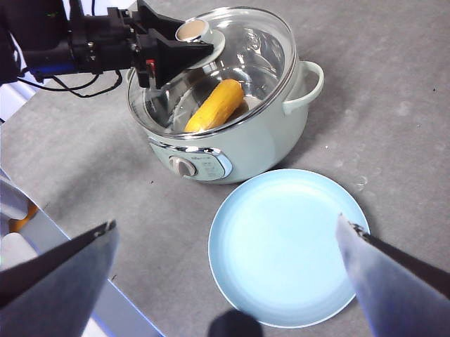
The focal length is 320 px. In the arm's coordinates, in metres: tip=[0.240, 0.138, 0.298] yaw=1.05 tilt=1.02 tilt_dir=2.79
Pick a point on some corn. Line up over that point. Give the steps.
Corn: pixel (226, 97)
Going straight down, the gripper lands at: (291, 335)
Offset right in the image ≈ -0.055 m
Offset up in the image ≈ 0.297 m
Image right, in the arm's axes = (cos(yaw), sin(yaw)) = (cos(1.05), sin(1.05)) = (0.498, 0.867)
Image up, in the arm's axes = (-sin(yaw), cos(yaw)) = (-0.867, 0.498)
Move = offset right * image right + offset up * image up = -0.055 * (0.498, 0.867) + 0.297 * (-0.867, 0.498) = (-0.285, 0.100) m
Target = tip + move = (0.240, 0.138) + (-0.285, 0.100) = (-0.045, 0.238) m
Distance to move = sqrt((-0.285)^2 + 0.100^2) = 0.302 m
Already lined up (within 0.02 m)? 0.302 >= 0.02, so no
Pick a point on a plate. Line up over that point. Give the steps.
Plate: pixel (277, 265)
Going straight down, the gripper lands at: (291, 335)
Offset right in the image ≈ -0.008 m
Offset up in the image ≈ 0.078 m
Image right, in the arm's axes = (cos(yaw), sin(yaw)) = (cos(1.05), sin(1.05)) = (0.498, 0.867)
Image up, in the arm's axes = (-sin(yaw), cos(yaw)) = (-0.867, 0.498)
Move = offset right * image right + offset up * image up = -0.008 * (0.498, 0.867) + 0.078 * (-0.867, 0.498) = (-0.072, 0.032) m
Target = tip + move = (0.240, 0.138) + (-0.072, 0.032) = (0.168, 0.170) m
Distance to move = sqrt((-0.072)^2 + 0.032^2) = 0.079 m
Already lined up (within 0.02 m)? 0.079 >= 0.02, so no
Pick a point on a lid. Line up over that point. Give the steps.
Lid: pixel (256, 57)
Going straight down, the gripper lands at: (291, 335)
Offset right in the image ≈ -0.006 m
Offset up in the image ≈ 0.371 m
Image right, in the arm's axes = (cos(yaw), sin(yaw)) = (cos(1.05), sin(1.05)) = (0.498, 0.867)
Image up, in the arm's axes = (-sin(yaw), cos(yaw)) = (-0.867, 0.498)
Move = offset right * image right + offset up * image up = -0.006 * (0.498, 0.867) + 0.371 * (-0.867, 0.498) = (-0.325, 0.180) m
Target = tip + move = (0.240, 0.138) + (-0.325, 0.180) = (-0.085, 0.318) m
Distance to move = sqrt((-0.325)^2 + 0.180^2) = 0.372 m
Already lined up (within 0.02 m)? 0.372 >= 0.02, so no
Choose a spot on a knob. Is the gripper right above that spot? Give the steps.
Knob: pixel (181, 166)
Going straight down, the gripper lands at: (291, 335)
Offset right in the image ≈ -0.119 m
Offset up in the image ≈ 0.193 m
Image right, in the arm's axes = (cos(yaw), sin(yaw)) = (cos(1.05), sin(1.05)) = (0.498, 0.867)
Image up, in the arm's axes = (-sin(yaw), cos(yaw)) = (-0.867, 0.498)
Move = offset right * image right + offset up * image up = -0.119 * (0.498, 0.867) + 0.193 * (-0.867, 0.498) = (-0.227, -0.007) m
Target = tip + move = (0.240, 0.138) + (-0.227, -0.007) = (0.013, 0.131) m
Distance to move = sqrt((-0.227)^2 + (-0.007)^2) = 0.227 m
Lined up (within 0.02 m)? 0.227 >= 0.02, so no
